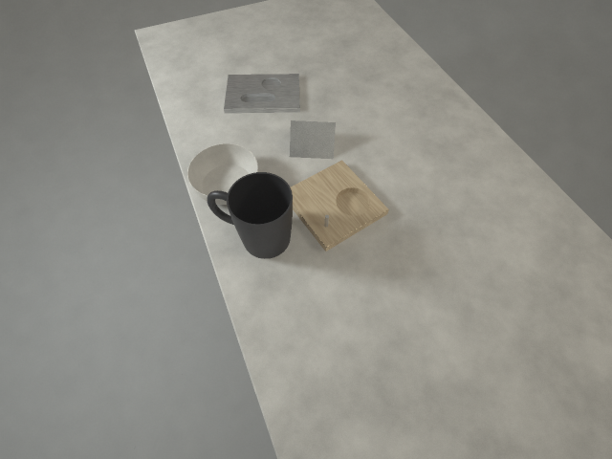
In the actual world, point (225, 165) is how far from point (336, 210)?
185 millimeters.
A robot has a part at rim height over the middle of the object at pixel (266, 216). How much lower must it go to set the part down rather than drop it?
89 millimeters.
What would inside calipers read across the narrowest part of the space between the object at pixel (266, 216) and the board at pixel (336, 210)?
21 millimeters.
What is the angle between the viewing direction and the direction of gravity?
31 deg.
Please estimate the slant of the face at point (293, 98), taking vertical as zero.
90 deg.
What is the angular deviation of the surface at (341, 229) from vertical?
89 deg.
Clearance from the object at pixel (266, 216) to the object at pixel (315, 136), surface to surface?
115 millimeters.
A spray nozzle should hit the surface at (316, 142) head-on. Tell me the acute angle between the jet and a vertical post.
45 deg.
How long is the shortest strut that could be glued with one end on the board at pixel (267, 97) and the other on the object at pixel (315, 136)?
62 millimeters.
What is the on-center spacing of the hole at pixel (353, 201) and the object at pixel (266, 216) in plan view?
130 millimeters.
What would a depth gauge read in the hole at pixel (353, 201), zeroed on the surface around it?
11 millimeters.
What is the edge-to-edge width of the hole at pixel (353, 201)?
48 millimeters.
